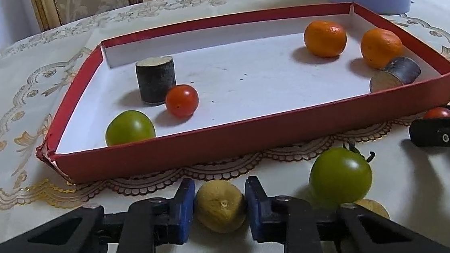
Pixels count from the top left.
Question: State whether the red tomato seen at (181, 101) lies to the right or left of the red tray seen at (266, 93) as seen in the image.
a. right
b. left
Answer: b.

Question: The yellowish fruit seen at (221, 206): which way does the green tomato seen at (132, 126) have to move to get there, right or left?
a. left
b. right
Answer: b.

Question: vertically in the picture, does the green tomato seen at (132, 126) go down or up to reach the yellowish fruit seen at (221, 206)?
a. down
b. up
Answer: a.

